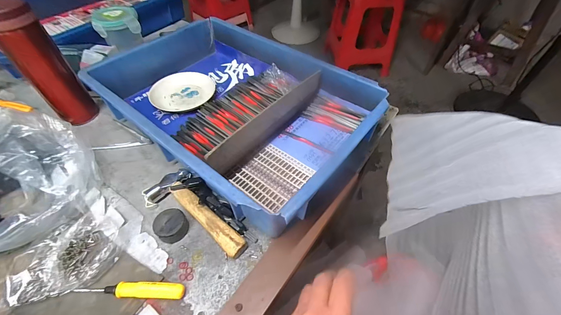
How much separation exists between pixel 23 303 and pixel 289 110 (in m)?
0.401

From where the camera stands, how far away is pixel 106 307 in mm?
274

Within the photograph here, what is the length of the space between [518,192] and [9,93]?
797mm

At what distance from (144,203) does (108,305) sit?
12.6 centimetres

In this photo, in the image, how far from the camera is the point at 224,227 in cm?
31.9

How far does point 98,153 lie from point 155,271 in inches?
8.96

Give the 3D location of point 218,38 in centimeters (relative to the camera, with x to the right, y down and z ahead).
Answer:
(-13.8, -26.5, 58.0)

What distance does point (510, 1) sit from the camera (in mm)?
1670

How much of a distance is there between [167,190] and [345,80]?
1.062 ft

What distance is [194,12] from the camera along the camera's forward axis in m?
1.893

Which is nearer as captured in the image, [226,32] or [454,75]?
[226,32]

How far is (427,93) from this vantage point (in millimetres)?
1690

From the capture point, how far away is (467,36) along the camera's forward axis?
68.60 inches

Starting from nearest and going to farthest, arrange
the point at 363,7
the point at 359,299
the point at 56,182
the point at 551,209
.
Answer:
the point at 551,209, the point at 56,182, the point at 359,299, the point at 363,7

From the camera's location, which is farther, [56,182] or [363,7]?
[363,7]

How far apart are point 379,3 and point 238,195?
157.9 centimetres

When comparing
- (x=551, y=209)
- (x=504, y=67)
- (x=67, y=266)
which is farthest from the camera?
(x=504, y=67)

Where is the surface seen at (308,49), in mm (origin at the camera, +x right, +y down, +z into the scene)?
(216, -837, 2014)

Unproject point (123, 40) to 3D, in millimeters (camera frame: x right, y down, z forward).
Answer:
(-315, -235, 521)

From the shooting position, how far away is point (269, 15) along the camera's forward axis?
2.205 m

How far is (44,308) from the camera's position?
273 millimetres

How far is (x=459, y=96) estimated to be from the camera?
157.7 centimetres

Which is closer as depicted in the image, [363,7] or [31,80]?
[31,80]
